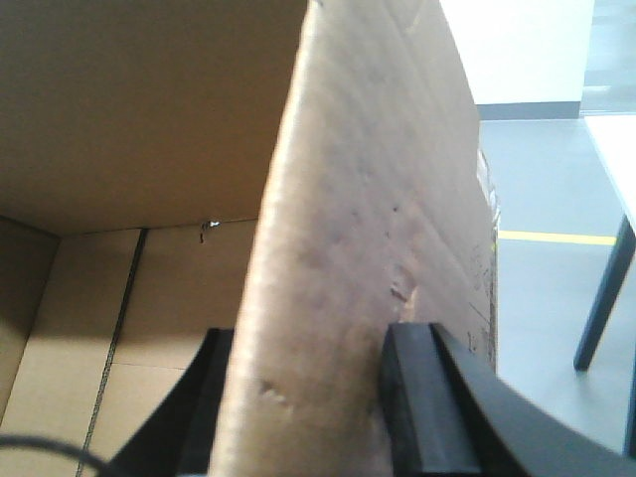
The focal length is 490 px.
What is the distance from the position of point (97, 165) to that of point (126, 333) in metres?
0.15

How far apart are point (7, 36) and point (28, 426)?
0.35 meters

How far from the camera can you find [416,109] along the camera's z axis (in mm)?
135

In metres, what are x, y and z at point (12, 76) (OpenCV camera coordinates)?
(-0.136, -0.066, 0.219)

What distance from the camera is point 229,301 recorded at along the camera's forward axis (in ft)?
1.25

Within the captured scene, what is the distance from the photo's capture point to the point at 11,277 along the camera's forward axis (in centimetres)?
43.6

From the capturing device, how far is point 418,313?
13.3 centimetres

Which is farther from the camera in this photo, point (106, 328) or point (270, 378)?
point (106, 328)

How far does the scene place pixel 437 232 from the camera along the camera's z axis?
15.1 cm

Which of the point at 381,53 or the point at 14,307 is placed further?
the point at 14,307

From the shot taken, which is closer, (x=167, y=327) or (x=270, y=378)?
(x=270, y=378)

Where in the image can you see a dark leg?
(602, 298)

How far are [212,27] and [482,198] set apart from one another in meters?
0.13

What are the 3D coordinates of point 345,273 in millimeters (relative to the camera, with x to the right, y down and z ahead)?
(5, 10, 96)

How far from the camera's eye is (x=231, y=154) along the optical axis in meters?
0.29

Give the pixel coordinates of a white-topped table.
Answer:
[618, 140]

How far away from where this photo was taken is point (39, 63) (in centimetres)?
20.8

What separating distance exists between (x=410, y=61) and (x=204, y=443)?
105mm

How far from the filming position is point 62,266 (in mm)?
462
